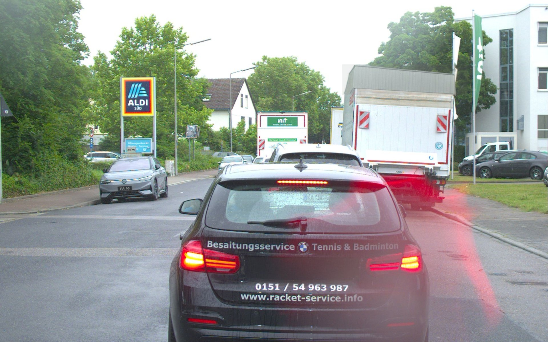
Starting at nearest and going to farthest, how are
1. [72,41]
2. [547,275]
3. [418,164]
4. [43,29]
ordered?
[547,275]
[418,164]
[43,29]
[72,41]

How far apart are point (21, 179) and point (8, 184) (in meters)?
1.95

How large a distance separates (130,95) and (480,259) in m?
49.5

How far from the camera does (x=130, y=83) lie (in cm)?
6221

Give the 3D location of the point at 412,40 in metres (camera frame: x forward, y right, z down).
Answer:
(78.53, 11.24, -10.17)

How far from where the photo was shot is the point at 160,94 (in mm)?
62198

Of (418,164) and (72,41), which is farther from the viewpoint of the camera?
(72,41)

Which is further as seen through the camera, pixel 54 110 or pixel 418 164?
pixel 54 110

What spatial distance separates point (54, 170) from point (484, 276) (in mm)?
25321

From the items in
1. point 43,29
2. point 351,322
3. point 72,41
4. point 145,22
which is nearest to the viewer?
point 351,322

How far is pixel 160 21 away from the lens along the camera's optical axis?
7362 cm

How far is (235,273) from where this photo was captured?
239 inches

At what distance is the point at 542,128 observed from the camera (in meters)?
76.5

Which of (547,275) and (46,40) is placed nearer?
(547,275)

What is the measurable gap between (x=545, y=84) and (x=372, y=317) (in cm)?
7379

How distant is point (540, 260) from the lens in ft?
48.7

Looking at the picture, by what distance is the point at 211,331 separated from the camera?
597cm

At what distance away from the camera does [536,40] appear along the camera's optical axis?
77274 mm

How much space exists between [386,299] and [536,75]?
245 ft

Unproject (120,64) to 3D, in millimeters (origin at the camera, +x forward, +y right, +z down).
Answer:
(72663, -11263, -7602)

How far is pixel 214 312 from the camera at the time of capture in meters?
5.98

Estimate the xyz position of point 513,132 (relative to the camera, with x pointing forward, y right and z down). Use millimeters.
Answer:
(75472, 18586, -2706)

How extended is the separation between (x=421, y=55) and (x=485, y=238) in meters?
60.4
